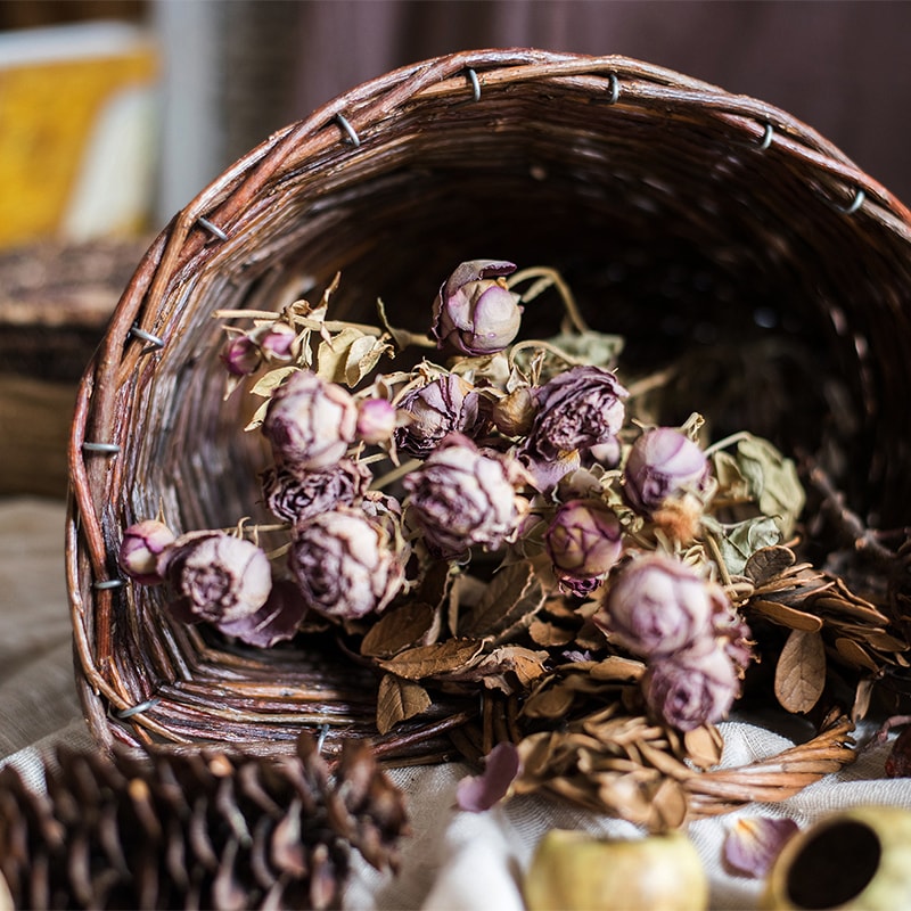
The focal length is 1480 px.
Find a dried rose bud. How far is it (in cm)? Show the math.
Pixel: (659, 607)
Opposite edges: (594, 615), (728, 601)
Span in the image = √((728 - 594)² + (615 - 601)²) = 135 px
Actual span ≈ 3.0 cm
Distance = focal length × actual span / span in the image = 1480 × 3.0 / 135 = 32.9 cm
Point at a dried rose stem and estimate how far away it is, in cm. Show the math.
Pixel: (547, 284)
Opposite edges: (520, 270), (588, 327)
Span in the image = √((588 - 520)² + (327 - 270)²) = 89 px
Actual span ≈ 2.7 cm
Distance = focal length × actual span / span in the image = 1480 × 2.7 / 89 = 44.9 cm
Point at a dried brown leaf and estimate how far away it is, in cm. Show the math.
Pixel: (435, 658)
Opposite edges: (384, 669), (483, 647)
Span in the image = √((483 - 384)² + (669 - 647)²) = 101 px
Actual span ≈ 2.7 cm
Distance = focal length × actual span / span in the image = 1480 × 2.7 / 101 = 39.6 cm
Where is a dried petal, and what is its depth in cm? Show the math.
Pixel: (756, 844)
Opposite edges: (728, 864), (792, 819)
Span in the image = √((792 - 728)² + (864 - 819)²) = 78 px
Actual span ≈ 1.9 cm
Distance = focal length × actual span / span in the image = 1480 × 1.9 / 78 = 36.1 cm
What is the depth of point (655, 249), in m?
0.55
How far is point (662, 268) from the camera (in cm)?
56.2
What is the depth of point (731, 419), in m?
0.56
